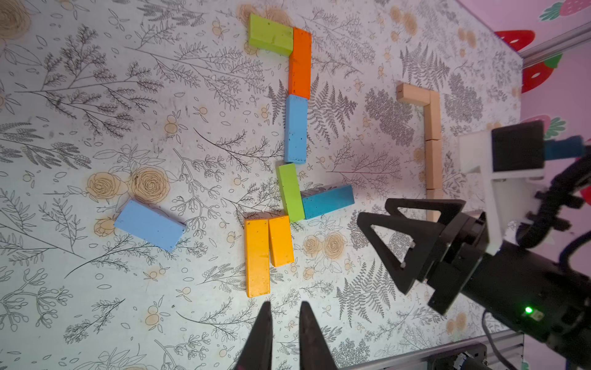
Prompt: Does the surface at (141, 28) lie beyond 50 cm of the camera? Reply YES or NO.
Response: NO

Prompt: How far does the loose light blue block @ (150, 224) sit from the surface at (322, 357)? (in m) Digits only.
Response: 0.217

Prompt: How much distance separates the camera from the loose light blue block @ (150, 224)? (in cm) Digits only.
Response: 21.5

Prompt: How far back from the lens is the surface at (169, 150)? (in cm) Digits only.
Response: 23.5

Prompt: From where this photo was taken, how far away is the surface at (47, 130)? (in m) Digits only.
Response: 0.195

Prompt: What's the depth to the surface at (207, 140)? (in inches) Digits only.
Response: 9.9

